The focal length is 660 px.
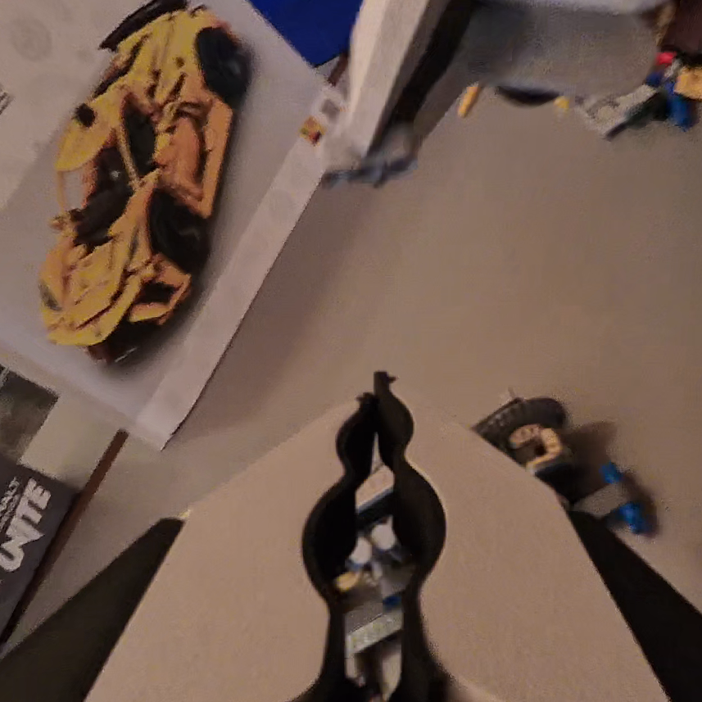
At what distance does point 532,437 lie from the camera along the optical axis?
0.203 meters

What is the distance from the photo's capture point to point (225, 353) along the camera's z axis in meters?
0.424

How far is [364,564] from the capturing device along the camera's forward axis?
0.221 m

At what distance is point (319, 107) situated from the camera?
1.568 ft

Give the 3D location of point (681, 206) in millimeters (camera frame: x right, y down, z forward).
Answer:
(119, -50, 242)

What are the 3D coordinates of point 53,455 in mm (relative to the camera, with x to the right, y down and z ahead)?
(-233, 87, 526)

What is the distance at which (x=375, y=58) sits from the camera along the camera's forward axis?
0.485 ft

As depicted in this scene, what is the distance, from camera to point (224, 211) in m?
0.433

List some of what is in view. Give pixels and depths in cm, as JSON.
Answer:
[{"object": "booklet", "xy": [108, 177], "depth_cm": 39.3}]

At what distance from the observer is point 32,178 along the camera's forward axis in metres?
0.369

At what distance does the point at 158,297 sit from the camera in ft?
1.320
